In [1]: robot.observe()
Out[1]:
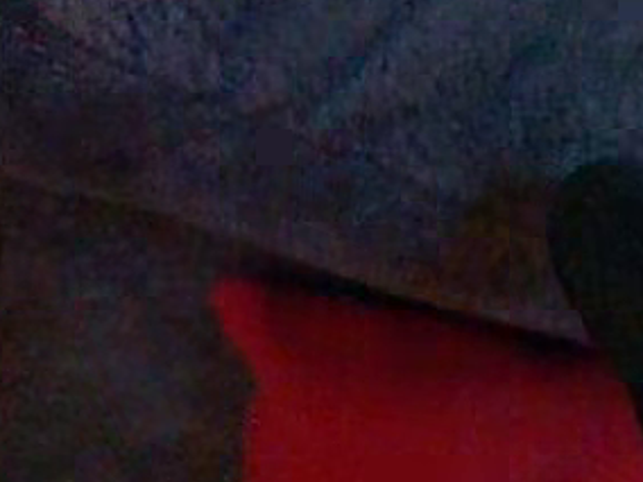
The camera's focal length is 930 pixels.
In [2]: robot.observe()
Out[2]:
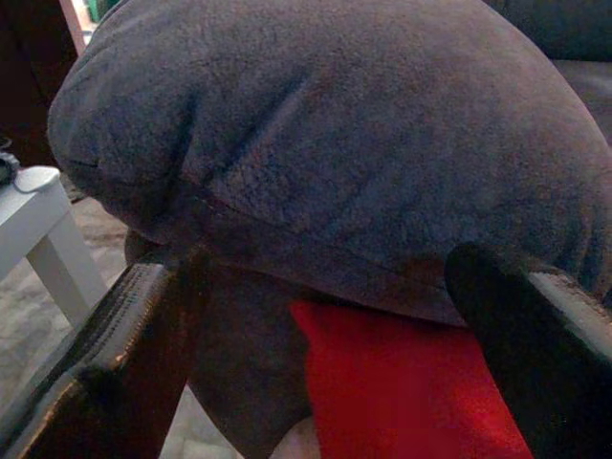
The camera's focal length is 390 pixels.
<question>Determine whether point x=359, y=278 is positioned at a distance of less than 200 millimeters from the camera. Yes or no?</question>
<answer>yes</answer>
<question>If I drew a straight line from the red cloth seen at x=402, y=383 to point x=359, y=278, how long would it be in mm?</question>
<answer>60 millimeters</answer>
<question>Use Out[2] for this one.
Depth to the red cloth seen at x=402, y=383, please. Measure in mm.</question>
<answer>164 millimeters</answer>
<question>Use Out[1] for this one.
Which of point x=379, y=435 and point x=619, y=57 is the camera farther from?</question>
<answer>point x=379, y=435</answer>
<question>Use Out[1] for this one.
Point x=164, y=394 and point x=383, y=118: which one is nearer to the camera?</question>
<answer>point x=383, y=118</answer>
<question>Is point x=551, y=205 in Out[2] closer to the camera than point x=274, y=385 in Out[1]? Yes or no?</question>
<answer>yes</answer>
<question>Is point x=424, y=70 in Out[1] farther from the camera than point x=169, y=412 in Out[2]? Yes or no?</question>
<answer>yes</answer>
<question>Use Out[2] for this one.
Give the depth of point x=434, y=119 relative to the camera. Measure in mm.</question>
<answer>115 millimeters</answer>
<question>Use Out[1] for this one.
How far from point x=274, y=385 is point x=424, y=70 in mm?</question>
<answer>92 millimeters</answer>
